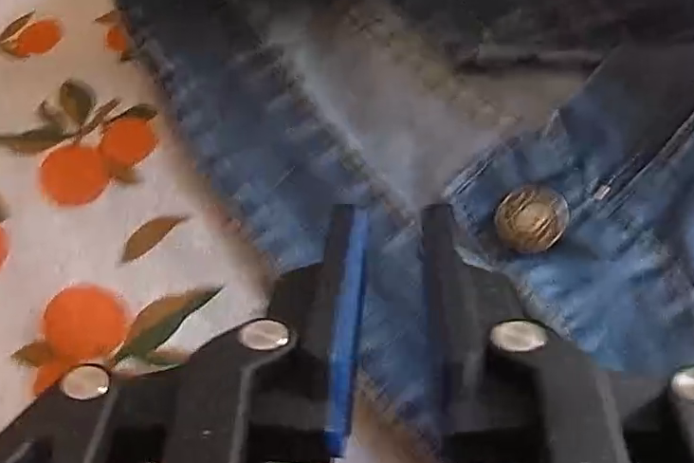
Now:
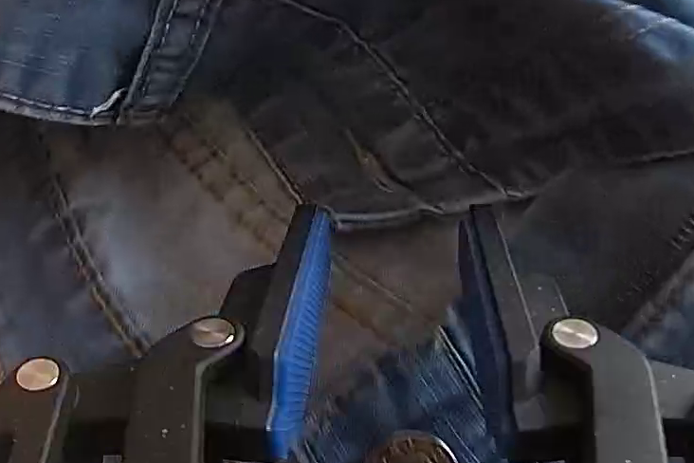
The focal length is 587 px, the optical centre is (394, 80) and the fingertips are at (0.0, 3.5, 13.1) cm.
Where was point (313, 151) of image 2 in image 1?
[450, 24]
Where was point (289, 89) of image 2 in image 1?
out of view
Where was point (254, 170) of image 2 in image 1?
[407, 32]
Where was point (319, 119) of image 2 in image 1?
[454, 4]
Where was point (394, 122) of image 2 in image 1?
[506, 10]
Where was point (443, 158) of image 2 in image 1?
[539, 34]
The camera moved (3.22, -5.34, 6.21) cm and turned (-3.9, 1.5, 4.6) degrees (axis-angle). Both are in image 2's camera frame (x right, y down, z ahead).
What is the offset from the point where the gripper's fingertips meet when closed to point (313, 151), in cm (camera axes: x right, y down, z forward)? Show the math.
Same point in image 1: (450, 24)
Lens distortion: small
Without the rotation = (450, 24) rotated by (3.9, -1.5, -4.6) degrees = (429, -20)
Parallax in y = -20 - 151 = -171 px
Pixels from centre = -20 - 80 = -100 px
Depth = (focal length × move down - pixels from centre × move ahead) / parallax = (587 × (-5.34) - (-100) × 6.21) / (-171) = (-3134.58 - (-621)) / (-171) = -2513.58 / (-171) = 14.7 cm
Right of the camera = (x - centre x) × depth / focal length = (313 - 394) × 14.7 / 587 = -2.0 cm
Down from the camera = (y - centre y) × depth / focal length = (151 - 80) × 14.7 / 587 = 1.8 cm
From the fingertips = (right, down, depth) - fingertips = (-2.0, 1.8, 14.7) - (0.0, 3.5, 13.1) = (-2.0, -1.7, 1.6) cm
Would closing now pinch that exact spot? no
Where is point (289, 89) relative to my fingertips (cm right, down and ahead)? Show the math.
Same point in image 1: out of view, so can't triangulate
Depth by eye ≈ 14.7 cm
Right of the camera = (x - centre x) × depth / focal length = (289 - 394) × 14.7 / 587 = -2.6 cm
Down from the camera = (y - centre y) × depth / focal length = (89 - 80) × 14.7 / 587 = 0.2 cm
From the fingertips = (right, down, depth) - fingertips = (-2.6, 0.2, 14.7) - (0.0, 3.5, 13.1) = (-2.6, -3.3, 1.6) cm
Would closing now pinch that exact spot? no
